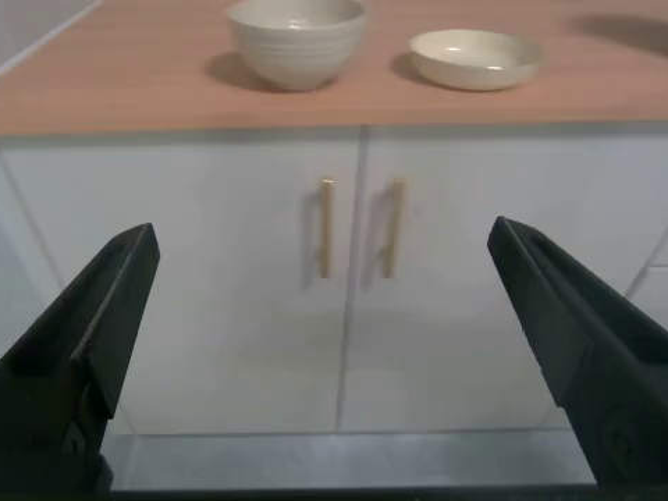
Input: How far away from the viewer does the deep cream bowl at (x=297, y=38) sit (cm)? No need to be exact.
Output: The depth is 39 centimeters.
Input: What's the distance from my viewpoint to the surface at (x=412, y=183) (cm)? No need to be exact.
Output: About 49 centimeters from the camera.
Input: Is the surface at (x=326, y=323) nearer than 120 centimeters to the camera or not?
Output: yes
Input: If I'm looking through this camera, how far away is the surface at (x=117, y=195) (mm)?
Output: 460 millimeters or so.
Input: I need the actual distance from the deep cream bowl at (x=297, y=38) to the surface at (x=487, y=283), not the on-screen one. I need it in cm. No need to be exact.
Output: roughly 39 centimeters
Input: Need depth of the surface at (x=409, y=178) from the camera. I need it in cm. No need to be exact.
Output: Its depth is about 49 centimeters.
